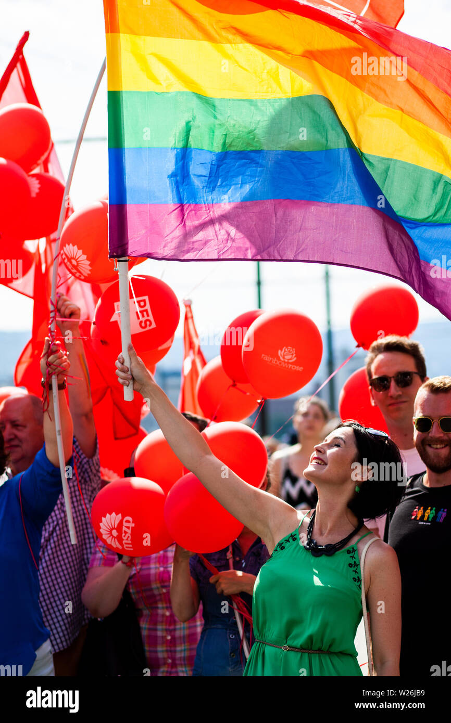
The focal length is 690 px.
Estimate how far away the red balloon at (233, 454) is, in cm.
306.4
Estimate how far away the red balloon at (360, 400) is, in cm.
408.2
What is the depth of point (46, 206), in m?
3.88
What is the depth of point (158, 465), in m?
3.32
